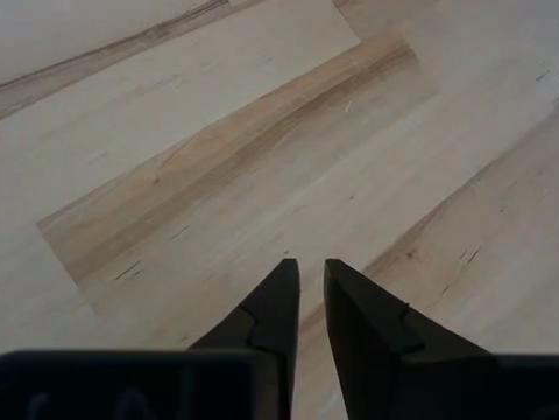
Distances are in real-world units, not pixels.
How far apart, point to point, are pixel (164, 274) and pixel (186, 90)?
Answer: 0.083 m
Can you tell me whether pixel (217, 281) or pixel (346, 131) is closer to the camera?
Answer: pixel (217, 281)
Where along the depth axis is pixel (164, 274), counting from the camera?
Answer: 0.152 m
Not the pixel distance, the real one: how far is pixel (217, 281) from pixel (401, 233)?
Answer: 0.092 m
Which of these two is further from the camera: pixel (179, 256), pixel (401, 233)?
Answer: pixel (401, 233)
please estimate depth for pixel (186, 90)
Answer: 0.171 m
